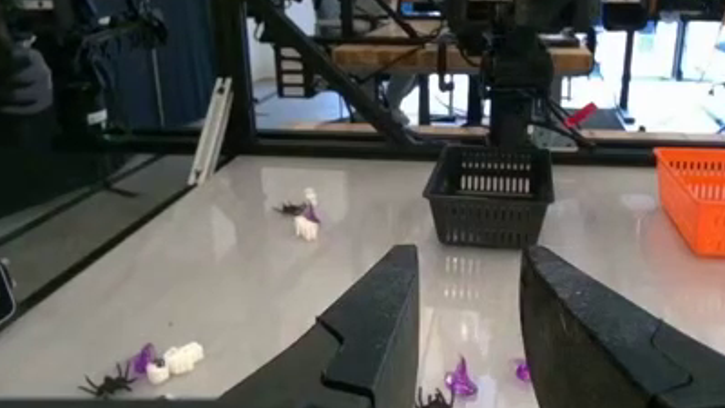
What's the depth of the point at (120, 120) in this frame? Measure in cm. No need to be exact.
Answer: about 93 centimetres
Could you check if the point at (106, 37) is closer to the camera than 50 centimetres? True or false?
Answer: false
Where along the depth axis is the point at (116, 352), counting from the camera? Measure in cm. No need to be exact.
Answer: about 40 centimetres
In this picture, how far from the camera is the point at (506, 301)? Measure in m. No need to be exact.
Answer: about 0.42 metres
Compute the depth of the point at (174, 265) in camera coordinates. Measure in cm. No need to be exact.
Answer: about 50 centimetres
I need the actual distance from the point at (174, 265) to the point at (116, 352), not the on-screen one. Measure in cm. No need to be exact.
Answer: about 12 centimetres
